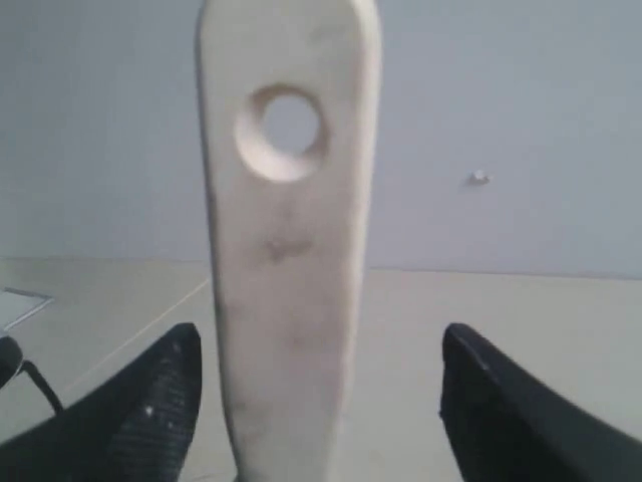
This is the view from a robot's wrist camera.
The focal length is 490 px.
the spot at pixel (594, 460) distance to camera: 2.6 in.
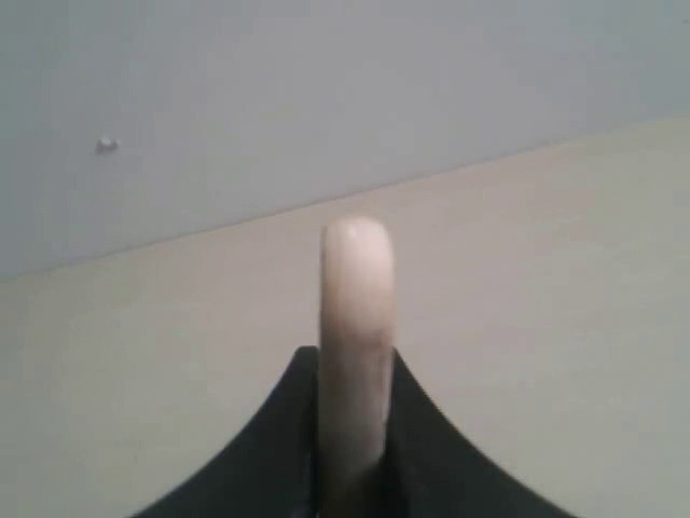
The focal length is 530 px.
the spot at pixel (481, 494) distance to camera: 2.6 in.
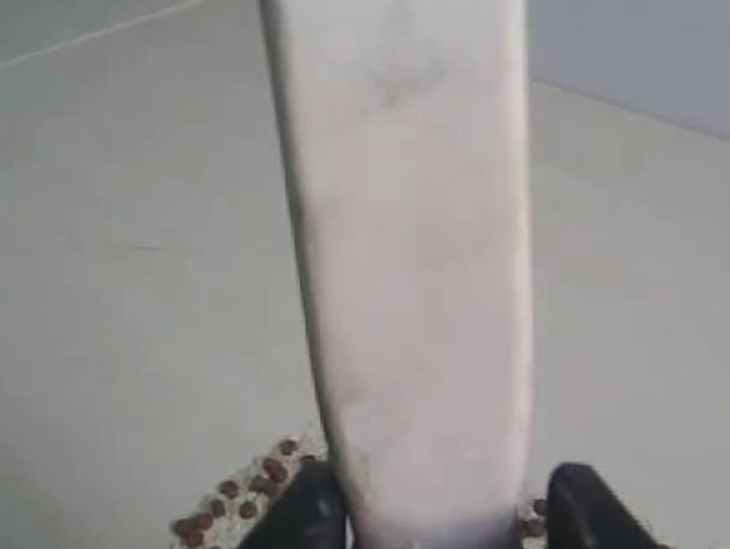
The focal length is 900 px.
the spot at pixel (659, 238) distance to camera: 21.5 in.
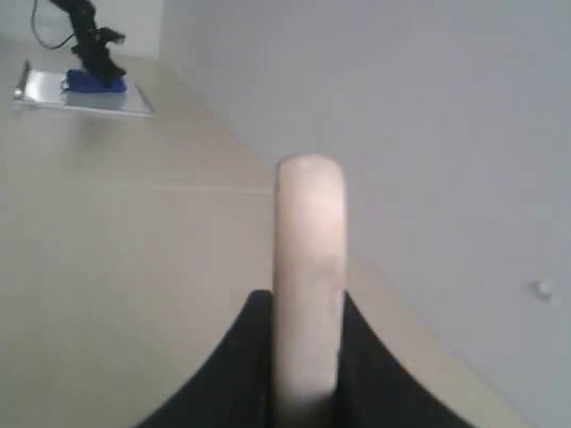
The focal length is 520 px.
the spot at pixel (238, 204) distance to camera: 33.3 in.
